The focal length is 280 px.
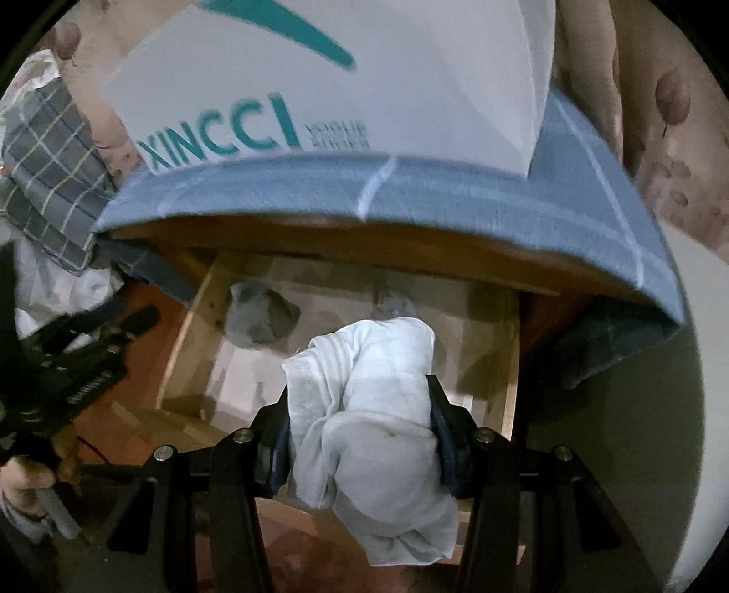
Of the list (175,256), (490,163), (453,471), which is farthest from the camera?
(175,256)

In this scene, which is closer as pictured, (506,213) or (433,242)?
(506,213)

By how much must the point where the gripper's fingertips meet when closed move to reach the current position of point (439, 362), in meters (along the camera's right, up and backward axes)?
(0.084, -0.024, -0.176)

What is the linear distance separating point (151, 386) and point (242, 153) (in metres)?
0.789

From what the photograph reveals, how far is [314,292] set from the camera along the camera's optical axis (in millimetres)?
367

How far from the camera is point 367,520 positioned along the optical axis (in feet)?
0.228

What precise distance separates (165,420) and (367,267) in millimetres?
315

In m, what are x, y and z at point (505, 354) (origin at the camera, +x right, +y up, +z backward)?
(0.138, -0.044, -0.247)

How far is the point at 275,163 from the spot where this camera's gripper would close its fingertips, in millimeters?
133

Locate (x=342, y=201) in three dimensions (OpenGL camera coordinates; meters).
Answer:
(-0.008, 0.043, -0.107)

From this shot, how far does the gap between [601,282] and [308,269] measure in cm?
34.6

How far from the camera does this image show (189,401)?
29.8 cm

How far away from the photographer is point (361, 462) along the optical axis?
0.075 metres

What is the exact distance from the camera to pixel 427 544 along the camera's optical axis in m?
0.071

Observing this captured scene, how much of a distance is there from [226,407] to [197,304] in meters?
0.135

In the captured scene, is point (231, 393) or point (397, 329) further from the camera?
point (231, 393)

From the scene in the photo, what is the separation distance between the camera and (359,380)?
0.101m

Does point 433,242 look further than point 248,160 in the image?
No

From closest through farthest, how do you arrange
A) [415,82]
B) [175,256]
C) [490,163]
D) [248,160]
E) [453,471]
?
[453,471] → [415,82] → [490,163] → [248,160] → [175,256]

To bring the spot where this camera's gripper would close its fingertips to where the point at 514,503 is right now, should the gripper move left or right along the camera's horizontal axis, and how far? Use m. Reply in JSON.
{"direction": "right", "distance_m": 0.034}

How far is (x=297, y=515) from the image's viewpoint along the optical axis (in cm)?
14.5

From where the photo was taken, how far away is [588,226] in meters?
0.090

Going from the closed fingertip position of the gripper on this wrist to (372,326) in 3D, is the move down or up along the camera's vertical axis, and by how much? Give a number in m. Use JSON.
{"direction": "up", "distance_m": 0.029}

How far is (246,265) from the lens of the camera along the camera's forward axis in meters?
0.386

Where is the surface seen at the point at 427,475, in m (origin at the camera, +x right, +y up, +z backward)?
(0.020, -0.052, -0.075)

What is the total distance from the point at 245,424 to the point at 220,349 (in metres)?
0.111

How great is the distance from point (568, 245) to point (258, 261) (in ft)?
1.318
